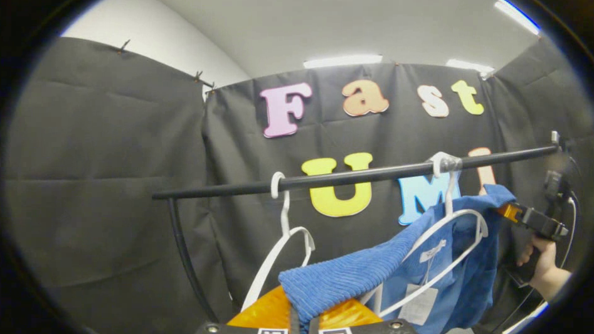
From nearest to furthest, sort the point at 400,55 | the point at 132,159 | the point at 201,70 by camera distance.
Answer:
the point at 132,159 < the point at 201,70 < the point at 400,55

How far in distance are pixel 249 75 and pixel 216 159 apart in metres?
2.31

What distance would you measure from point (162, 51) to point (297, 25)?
1473 millimetres

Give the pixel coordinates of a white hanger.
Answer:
(452, 241)

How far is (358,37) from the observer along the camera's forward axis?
6.290 feet

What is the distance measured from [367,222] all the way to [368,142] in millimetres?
439

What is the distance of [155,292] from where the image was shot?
458 millimetres

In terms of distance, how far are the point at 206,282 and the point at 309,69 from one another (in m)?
1.38

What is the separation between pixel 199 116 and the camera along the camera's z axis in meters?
1.01

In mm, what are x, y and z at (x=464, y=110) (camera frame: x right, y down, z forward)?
(994, -400, 833)

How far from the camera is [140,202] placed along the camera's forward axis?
58.4cm

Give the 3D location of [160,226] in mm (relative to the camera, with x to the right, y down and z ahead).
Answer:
(-548, 260, 630)

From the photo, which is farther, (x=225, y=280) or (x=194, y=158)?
(x=194, y=158)

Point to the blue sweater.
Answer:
(359, 270)

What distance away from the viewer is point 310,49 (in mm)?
2193

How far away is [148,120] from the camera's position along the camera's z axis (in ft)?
2.36

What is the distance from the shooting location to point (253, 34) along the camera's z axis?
5.804 ft

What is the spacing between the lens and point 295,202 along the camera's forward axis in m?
0.91

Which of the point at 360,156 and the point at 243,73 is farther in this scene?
the point at 243,73

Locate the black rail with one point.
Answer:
[352, 177]
